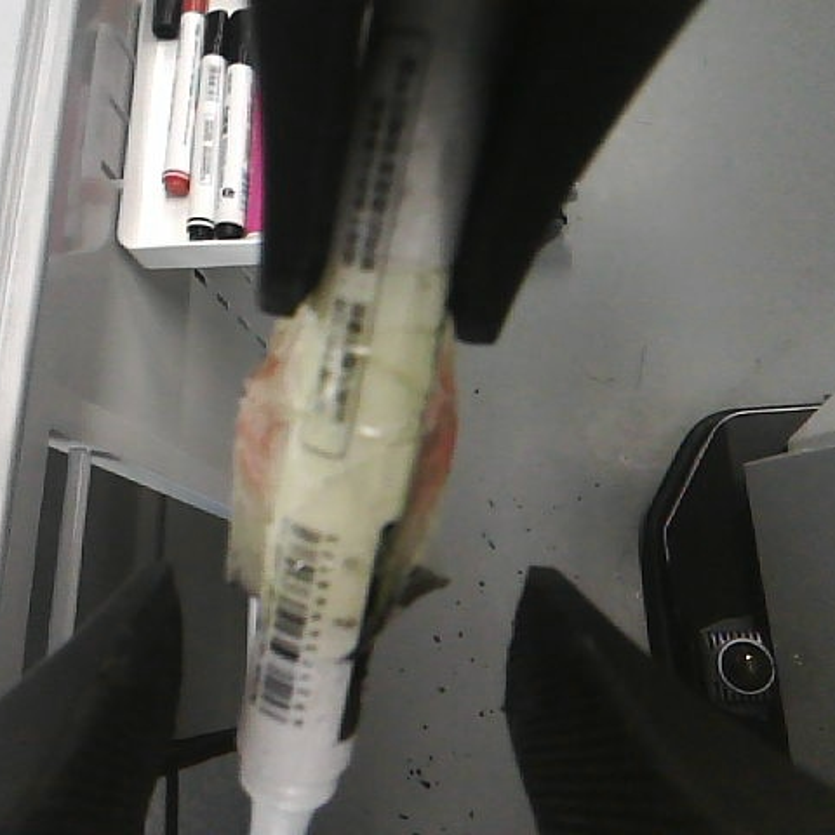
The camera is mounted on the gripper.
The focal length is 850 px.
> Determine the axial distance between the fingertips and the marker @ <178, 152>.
389mm
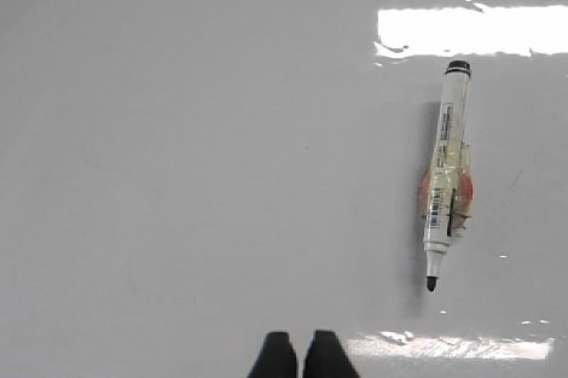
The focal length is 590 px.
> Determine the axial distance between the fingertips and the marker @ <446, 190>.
219mm
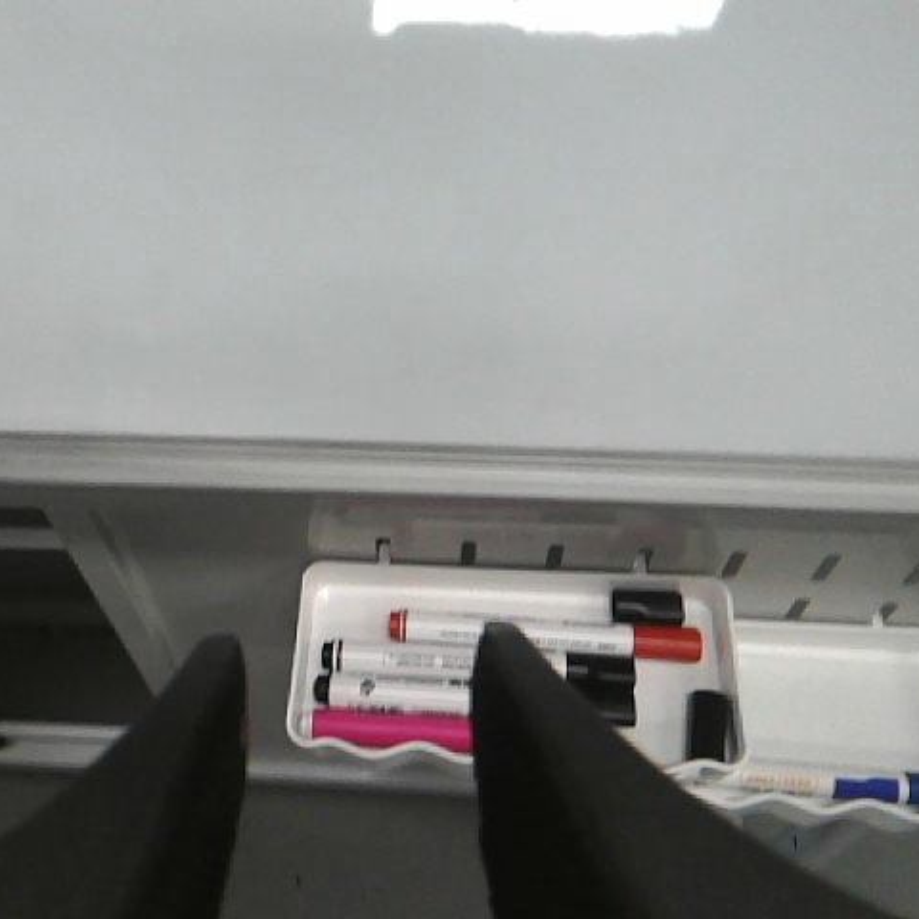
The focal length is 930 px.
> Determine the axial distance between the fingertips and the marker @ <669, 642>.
267mm
